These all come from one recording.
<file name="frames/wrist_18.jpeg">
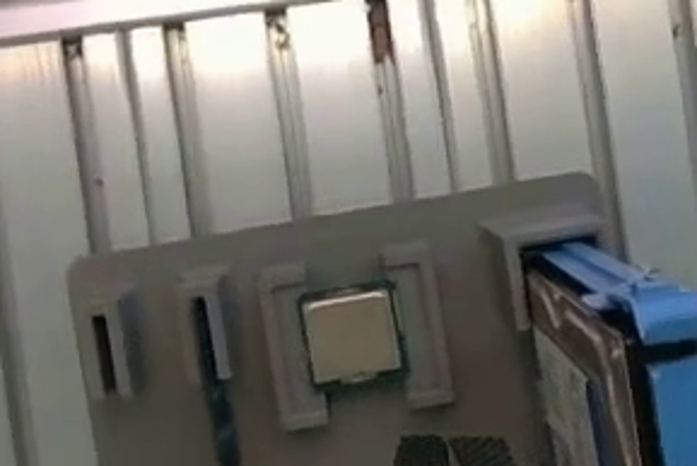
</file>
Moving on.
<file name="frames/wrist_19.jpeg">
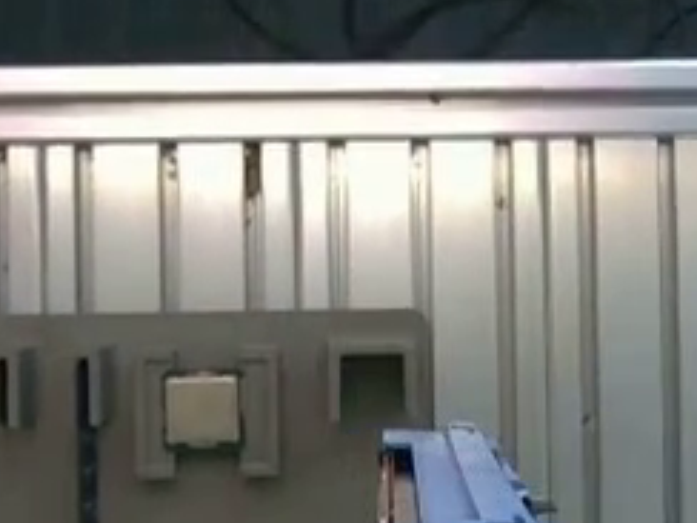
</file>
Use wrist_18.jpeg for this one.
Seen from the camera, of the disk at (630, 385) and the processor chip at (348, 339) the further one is the processor chip.
